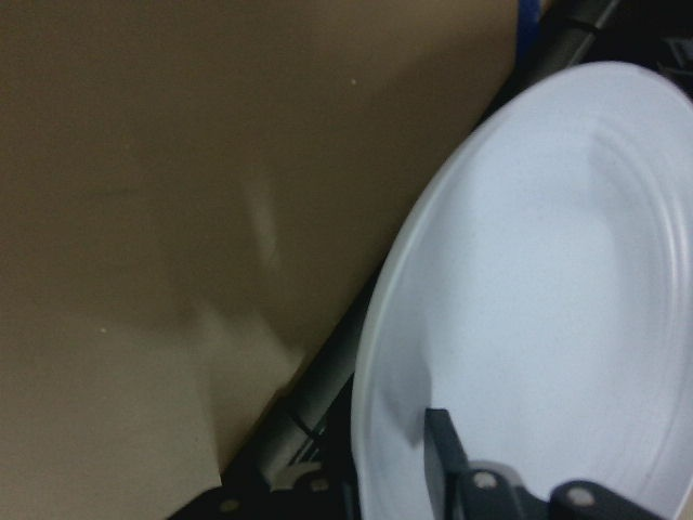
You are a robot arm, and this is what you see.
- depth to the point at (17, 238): 0.132 meters
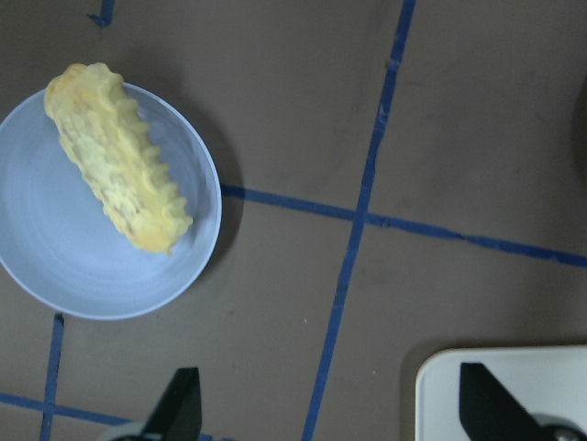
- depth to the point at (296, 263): 0.379 meters
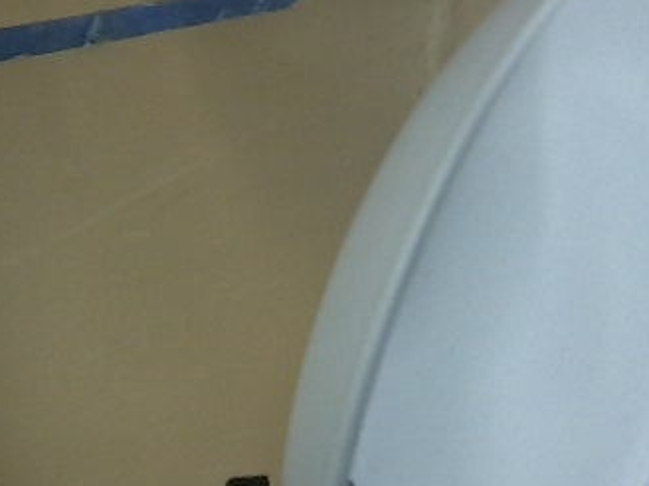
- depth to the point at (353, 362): 0.127 meters
